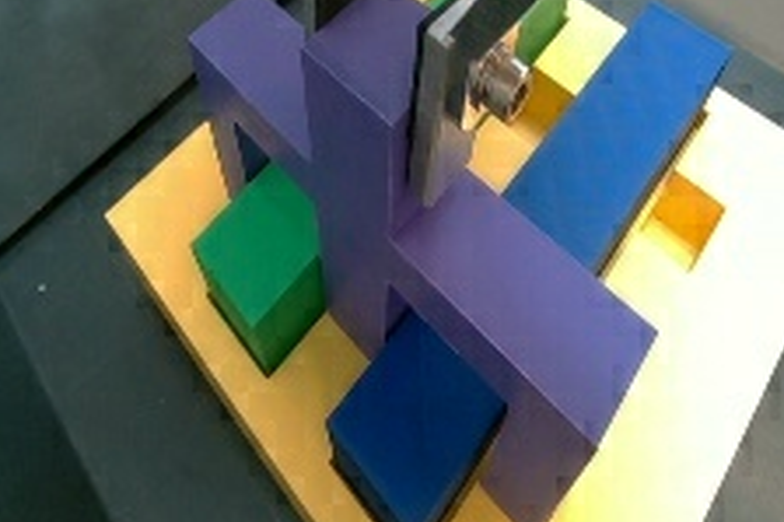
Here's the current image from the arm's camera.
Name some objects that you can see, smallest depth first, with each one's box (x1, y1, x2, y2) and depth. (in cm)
green block: [192, 165, 326, 375], 19.2 cm
blue block: [504, 4, 732, 270], 20.0 cm

